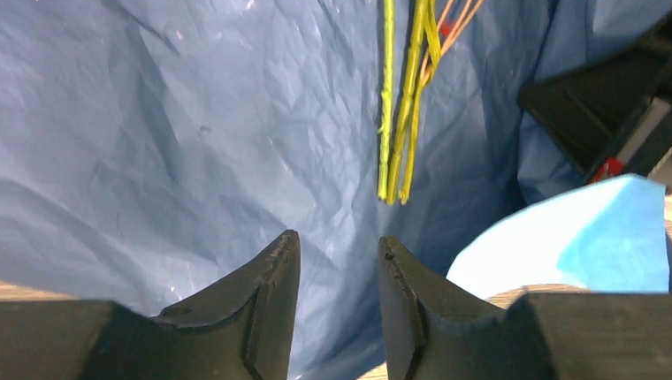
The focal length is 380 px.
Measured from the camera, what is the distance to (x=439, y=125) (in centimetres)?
22.7

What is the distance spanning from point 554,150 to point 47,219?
283 millimetres

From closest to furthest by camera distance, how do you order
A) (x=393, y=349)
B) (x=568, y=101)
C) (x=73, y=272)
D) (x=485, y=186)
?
(x=393, y=349)
(x=73, y=272)
(x=568, y=101)
(x=485, y=186)

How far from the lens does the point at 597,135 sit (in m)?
0.195

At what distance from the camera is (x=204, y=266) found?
20.3cm

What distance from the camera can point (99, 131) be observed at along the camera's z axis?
0.549ft

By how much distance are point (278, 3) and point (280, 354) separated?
0.150 m

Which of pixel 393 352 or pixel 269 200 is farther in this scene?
pixel 269 200

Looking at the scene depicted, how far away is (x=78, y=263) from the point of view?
7.12 inches

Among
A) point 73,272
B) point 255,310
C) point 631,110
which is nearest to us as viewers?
point 255,310

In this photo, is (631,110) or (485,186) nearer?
(631,110)

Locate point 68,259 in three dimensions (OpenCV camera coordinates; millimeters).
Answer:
(-125, 33, 179)

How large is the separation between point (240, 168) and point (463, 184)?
0.142 m

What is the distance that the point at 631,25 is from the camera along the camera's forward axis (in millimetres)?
243

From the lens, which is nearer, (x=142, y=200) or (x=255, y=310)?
(x=255, y=310)

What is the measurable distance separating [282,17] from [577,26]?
185 millimetres

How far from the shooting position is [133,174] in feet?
0.582

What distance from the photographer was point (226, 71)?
17.8 centimetres

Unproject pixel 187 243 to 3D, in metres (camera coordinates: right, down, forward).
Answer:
(-0.076, 0.027, 0.196)

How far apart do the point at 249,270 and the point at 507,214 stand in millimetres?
222

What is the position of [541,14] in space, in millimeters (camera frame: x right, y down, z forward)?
(123, -105, 226)

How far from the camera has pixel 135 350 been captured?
0.039 metres
